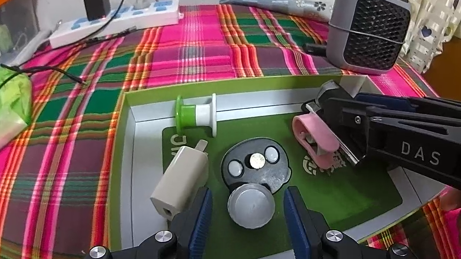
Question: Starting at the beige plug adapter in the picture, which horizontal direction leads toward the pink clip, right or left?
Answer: right

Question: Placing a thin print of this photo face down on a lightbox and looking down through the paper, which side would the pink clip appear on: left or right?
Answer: left

